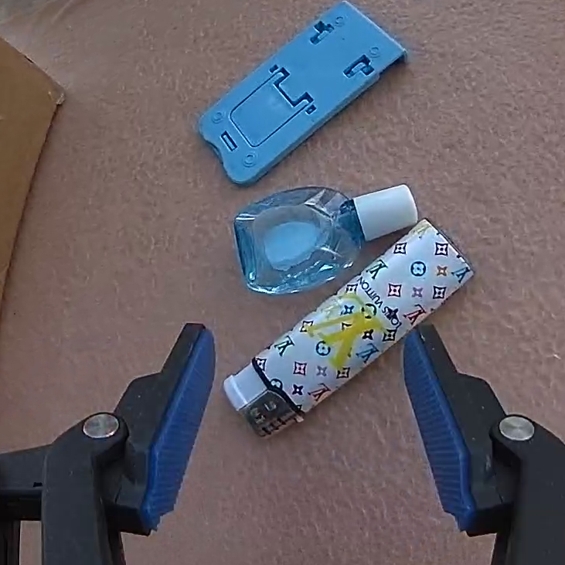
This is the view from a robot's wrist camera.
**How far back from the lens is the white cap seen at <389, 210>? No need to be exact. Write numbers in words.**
Fourteen centimetres

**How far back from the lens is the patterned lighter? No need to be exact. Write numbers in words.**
Thirteen centimetres

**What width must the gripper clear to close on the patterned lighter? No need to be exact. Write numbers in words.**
Two centimetres

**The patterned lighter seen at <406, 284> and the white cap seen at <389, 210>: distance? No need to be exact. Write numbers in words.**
Two centimetres

